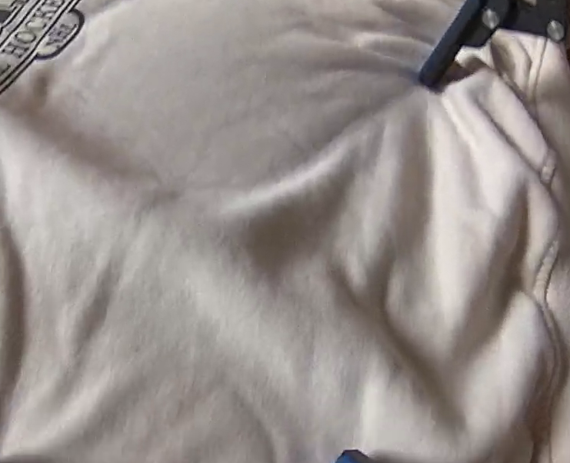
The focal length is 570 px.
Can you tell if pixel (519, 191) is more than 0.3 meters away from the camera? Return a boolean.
false
